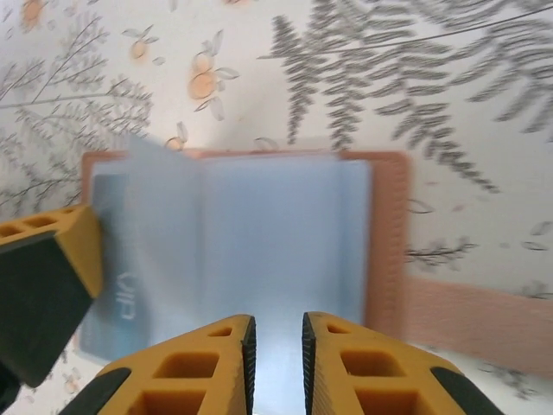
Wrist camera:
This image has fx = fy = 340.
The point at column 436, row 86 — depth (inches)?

Around 4.2 inches.

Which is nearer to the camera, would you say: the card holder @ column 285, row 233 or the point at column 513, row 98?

The point at column 513, row 98.

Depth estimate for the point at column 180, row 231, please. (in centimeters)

That's 14.4 centimeters.

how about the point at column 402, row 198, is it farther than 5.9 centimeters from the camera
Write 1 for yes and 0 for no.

1

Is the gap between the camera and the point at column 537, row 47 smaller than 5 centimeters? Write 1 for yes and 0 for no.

0

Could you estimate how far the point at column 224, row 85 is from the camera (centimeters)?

14.1 centimeters or so.

